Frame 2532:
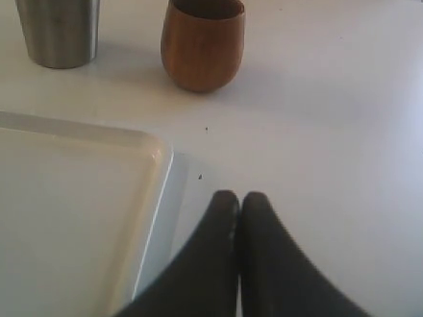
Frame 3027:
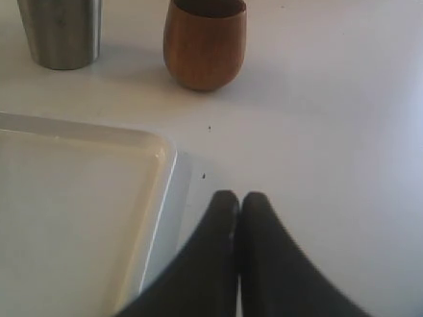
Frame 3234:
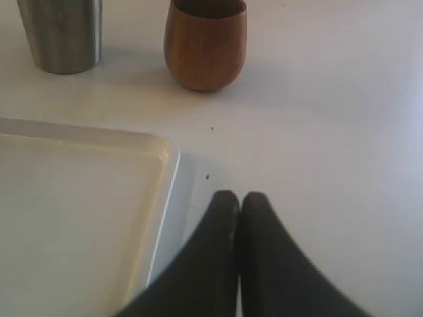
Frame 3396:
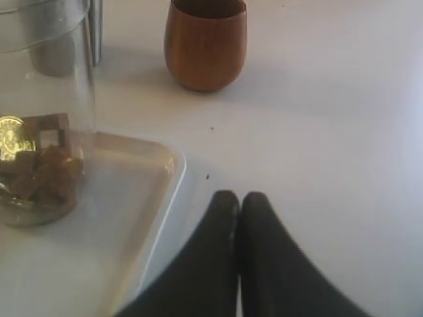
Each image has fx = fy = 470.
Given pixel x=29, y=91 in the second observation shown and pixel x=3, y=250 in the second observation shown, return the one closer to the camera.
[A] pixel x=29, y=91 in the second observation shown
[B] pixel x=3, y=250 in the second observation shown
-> B
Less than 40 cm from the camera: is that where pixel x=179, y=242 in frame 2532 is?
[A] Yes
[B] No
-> A
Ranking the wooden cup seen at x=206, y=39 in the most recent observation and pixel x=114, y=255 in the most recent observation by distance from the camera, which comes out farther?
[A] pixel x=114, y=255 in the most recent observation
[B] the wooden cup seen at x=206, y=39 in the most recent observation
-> B
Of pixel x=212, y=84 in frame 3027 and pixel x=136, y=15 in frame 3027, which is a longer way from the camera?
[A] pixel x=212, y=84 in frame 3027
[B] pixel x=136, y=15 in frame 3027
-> B
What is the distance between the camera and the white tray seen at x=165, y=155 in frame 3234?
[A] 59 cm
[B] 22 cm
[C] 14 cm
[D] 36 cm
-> D
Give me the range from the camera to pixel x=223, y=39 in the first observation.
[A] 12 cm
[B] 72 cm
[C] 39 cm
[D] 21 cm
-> C
